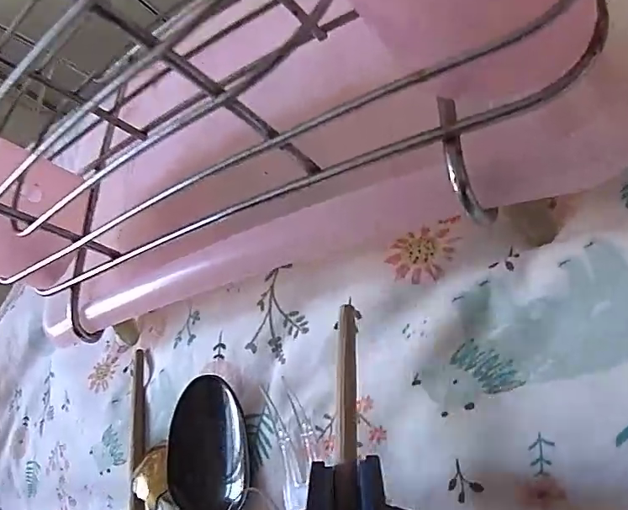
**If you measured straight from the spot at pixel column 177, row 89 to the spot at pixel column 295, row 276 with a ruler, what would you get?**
10.5 cm.

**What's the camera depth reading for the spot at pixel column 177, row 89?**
21.7 cm.

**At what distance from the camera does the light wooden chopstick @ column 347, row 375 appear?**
13.6 cm.

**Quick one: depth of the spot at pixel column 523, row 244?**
14.1 cm.

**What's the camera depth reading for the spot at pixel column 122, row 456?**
20.3 cm.

